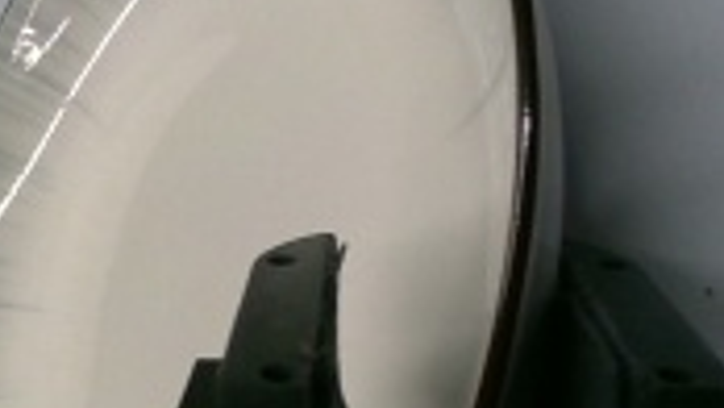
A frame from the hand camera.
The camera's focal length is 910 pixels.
[INFO] pixel <156, 251> depth: 187 mm
[INFO] the plate at pixel <210, 93> z-depth: 184 mm
[INFO] less depth (pixel <276, 235> vs pixel <684, 97>): pixel <684, 97>
[INFO] pixel <684, 97> to the plate at pixel <210, 93> dist: 96 mm
[INFO] pixel <314, 185> camera distance: 153 mm
[INFO] direct distance pixel <280, 347>–pixel <526, 318>: 22 mm
[INFO] pixel <526, 318> camera distance: 79 mm
